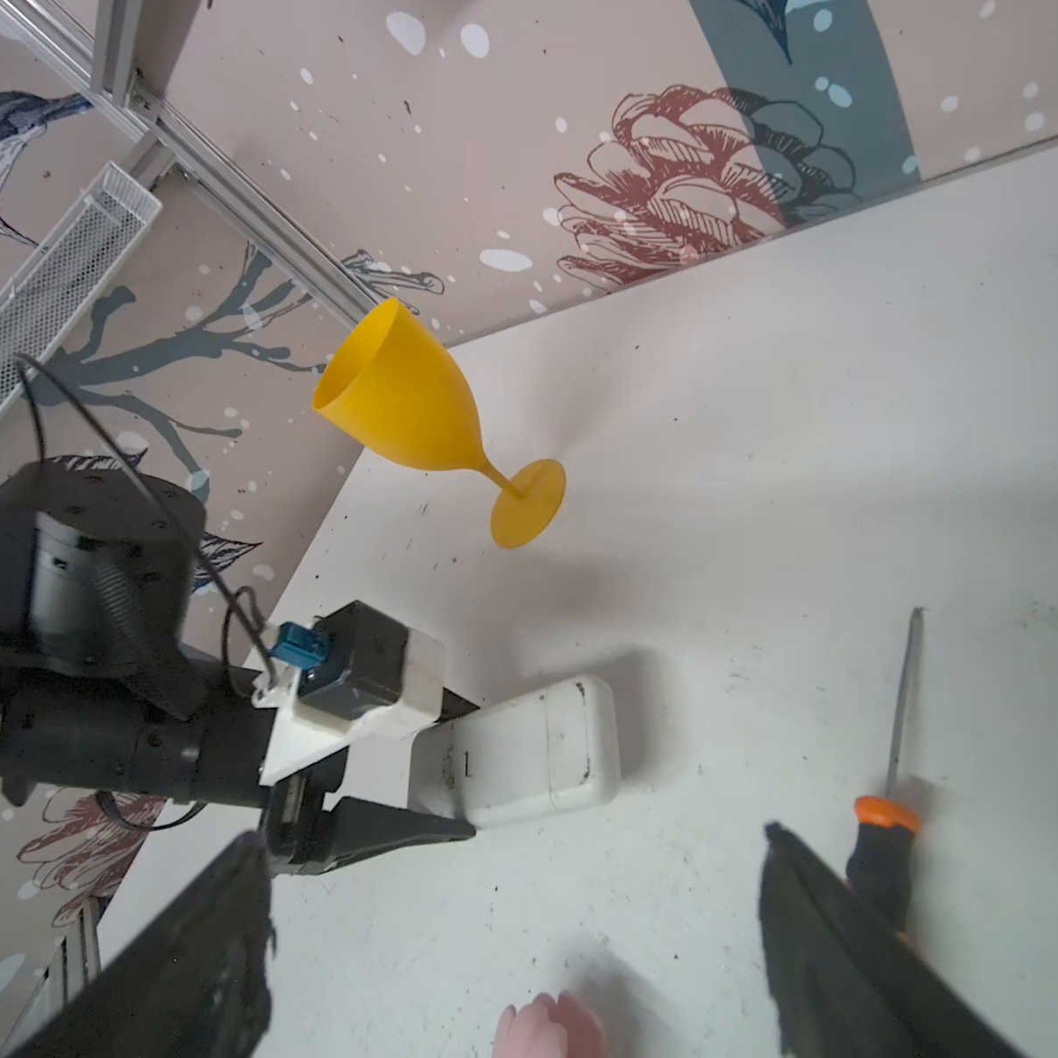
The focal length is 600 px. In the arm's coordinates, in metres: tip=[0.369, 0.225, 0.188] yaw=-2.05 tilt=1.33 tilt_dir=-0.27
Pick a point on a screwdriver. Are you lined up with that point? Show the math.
Screwdriver: at (881, 872)
Going straight down, the gripper lands at: (858, 1008)
Gap right in the image ≈ 0.024 m
Gap up in the image ≈ 0.029 m
Image right, in the arm's axes = (cos(yaw), sin(yaw)) = (cos(-2.05), sin(-2.05)) = (-0.461, -0.887)
Image up, in the arm's axes = (-sin(yaw), cos(yaw)) = (0.887, -0.461)
Move = gap right * image right + gap up * image up = 0.024 * (-0.461, -0.887) + 0.029 * (0.887, -0.461) = (0.015, -0.035) m
New position = tip + move = (0.369, 0.225) + (0.015, -0.035) = (0.384, 0.190) m
Distance to move = sqrt(0.015^2 + (-0.035)^2) = 0.038 m
Lined up (within 0.02 m)? 0.038 >= 0.02, so no
